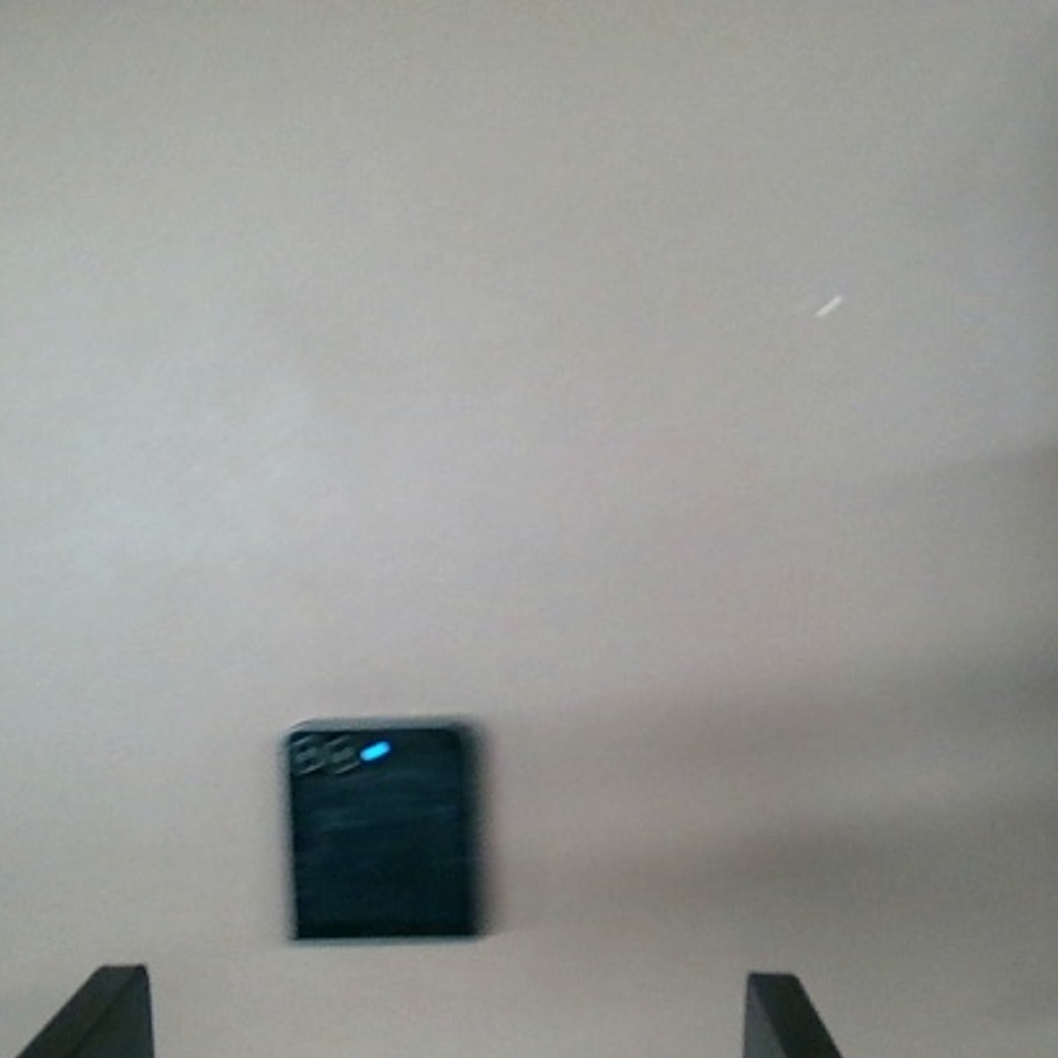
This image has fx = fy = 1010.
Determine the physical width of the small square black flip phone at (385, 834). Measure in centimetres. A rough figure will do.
Somewhere near 7 centimetres.
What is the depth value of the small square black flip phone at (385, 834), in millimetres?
The small square black flip phone at (385, 834) sits about 384 millimetres away.
